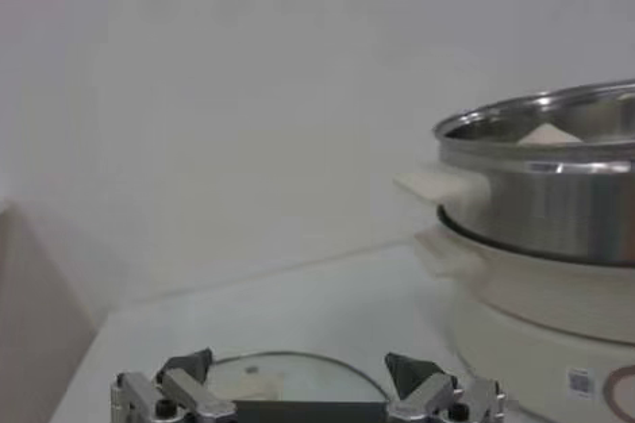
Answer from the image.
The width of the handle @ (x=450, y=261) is 4 cm.
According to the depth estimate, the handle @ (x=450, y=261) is 35 cm from the camera.
